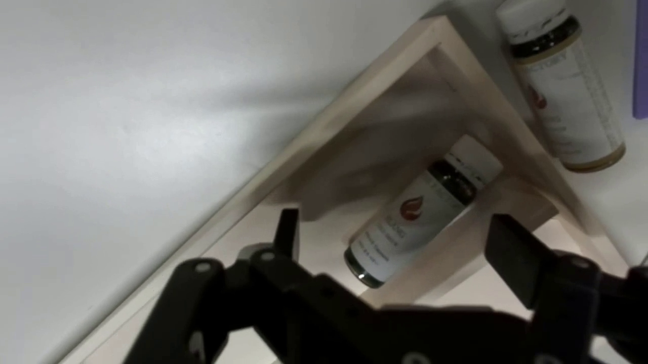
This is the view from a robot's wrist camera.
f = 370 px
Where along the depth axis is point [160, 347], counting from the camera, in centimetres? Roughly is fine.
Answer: 8 centimetres.
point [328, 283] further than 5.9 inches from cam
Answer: No.
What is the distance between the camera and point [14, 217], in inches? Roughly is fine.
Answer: 7 inches.
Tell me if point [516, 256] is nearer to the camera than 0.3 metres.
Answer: Yes.
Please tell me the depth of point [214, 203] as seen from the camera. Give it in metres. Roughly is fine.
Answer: 0.18 metres.
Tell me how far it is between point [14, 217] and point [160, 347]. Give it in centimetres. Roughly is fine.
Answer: 14 centimetres.
